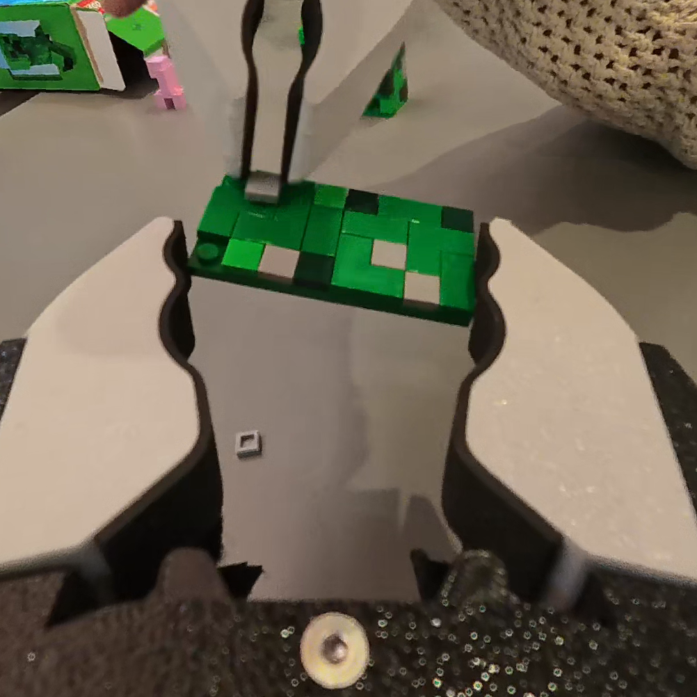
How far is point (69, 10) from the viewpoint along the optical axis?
16.05 inches

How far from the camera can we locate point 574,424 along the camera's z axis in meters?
0.080

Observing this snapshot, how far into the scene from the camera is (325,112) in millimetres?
119

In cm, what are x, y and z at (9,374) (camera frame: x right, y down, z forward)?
(-5.1, 0.3, 8.3)

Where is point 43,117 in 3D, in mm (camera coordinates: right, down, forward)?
(-260, -199, 438)

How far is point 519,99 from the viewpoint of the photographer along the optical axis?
364 mm

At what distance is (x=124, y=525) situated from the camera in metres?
0.067

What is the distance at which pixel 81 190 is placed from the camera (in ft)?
1.130

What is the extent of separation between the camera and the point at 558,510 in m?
0.070

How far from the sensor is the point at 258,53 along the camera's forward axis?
0.491 m

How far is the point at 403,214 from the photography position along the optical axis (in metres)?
0.135

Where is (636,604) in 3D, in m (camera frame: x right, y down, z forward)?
(0.029, 0.025, 0.063)
